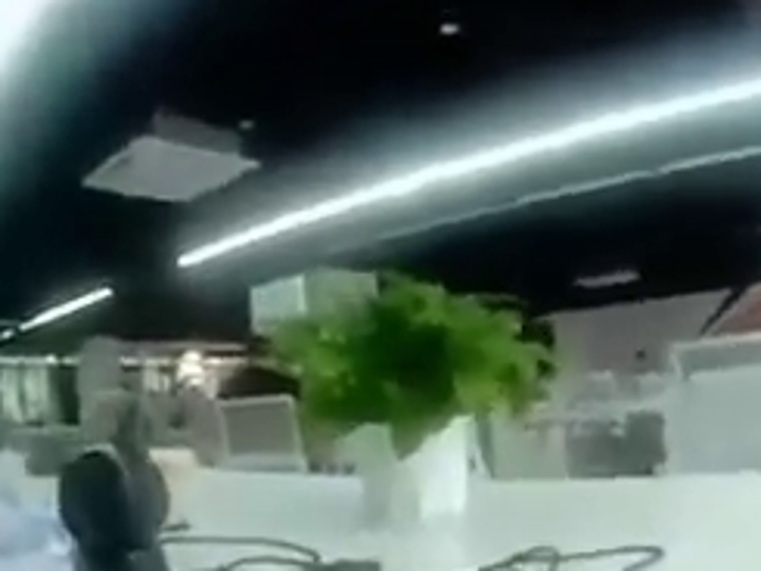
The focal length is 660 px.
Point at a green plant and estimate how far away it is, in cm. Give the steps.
Location: (411, 358)
Edge pixels: (303, 400), (523, 317)
Size in the image = √((523 - 303)² + (400 - 317)²) = 235 px
Real size ≈ 30.3 cm
Depth = focal length × real size / size in the image = 660 × 30.3 / 235 = 85.1 cm
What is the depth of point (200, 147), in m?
3.95
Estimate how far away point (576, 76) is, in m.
3.50
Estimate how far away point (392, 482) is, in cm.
83.5
